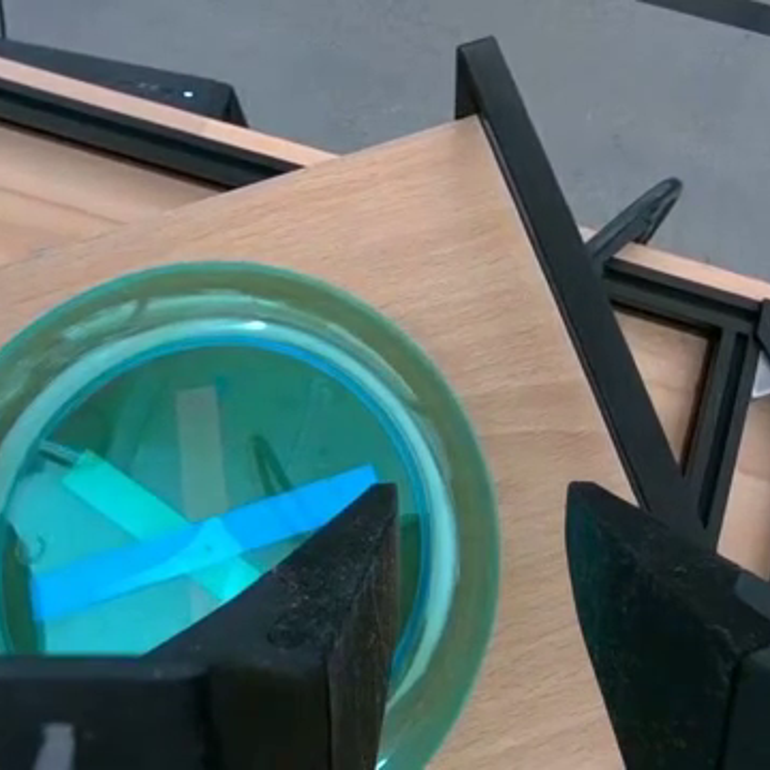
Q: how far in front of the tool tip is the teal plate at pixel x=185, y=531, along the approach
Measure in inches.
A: 2.9
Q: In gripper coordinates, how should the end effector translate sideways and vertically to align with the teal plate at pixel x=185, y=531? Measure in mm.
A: left 79, down 50
